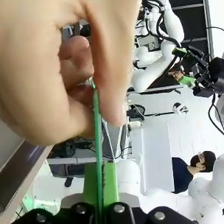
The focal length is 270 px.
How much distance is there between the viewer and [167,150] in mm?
2413

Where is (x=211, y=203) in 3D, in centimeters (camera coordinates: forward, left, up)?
(87.5, -35.7, -33.3)

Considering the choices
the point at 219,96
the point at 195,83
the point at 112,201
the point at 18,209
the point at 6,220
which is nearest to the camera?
the point at 112,201

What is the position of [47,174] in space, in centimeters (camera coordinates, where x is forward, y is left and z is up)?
(103.1, 25.7, -25.3)

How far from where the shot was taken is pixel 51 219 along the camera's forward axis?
10.0cm

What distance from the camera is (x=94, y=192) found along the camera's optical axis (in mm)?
125

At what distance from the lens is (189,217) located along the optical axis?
901 millimetres

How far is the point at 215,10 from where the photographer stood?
513.6 centimetres

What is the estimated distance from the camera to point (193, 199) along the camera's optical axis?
929mm

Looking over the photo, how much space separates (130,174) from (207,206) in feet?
1.005

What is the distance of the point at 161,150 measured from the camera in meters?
2.430

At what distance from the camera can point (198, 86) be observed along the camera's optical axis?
661mm

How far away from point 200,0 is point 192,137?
120.47 inches

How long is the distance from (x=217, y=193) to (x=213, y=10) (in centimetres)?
526.1

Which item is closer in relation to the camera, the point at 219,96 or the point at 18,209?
the point at 219,96

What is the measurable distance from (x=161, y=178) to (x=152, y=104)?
227.3 cm

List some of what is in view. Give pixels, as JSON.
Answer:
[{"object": "board", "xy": [99, 159]}]

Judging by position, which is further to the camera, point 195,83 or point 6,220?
point 195,83
